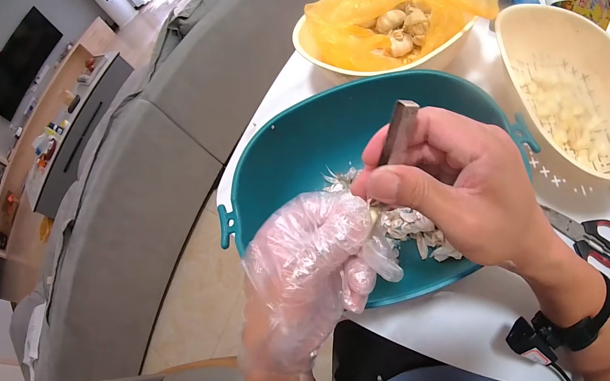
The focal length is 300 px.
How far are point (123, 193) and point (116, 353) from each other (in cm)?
77.4

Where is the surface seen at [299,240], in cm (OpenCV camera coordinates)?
(-0.4, 3.3, 19.9)

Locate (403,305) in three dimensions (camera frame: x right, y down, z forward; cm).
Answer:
(11.5, 13.7, 33.1)

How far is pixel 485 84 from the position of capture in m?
0.40

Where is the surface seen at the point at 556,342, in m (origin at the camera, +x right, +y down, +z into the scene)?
(0.229, 0.142, 0.182)

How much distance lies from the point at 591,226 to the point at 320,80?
0.48 m

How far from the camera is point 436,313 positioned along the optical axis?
1.011 feet

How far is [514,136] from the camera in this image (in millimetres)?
249

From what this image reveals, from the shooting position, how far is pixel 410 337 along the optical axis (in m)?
0.31

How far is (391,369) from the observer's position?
1.543ft

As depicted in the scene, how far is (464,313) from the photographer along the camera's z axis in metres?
0.29

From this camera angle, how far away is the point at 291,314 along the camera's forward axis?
18.1cm

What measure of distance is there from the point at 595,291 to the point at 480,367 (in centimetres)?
18.0

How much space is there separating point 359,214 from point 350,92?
0.21m

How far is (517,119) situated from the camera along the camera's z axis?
0.843 feet

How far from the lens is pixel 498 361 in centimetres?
26.0
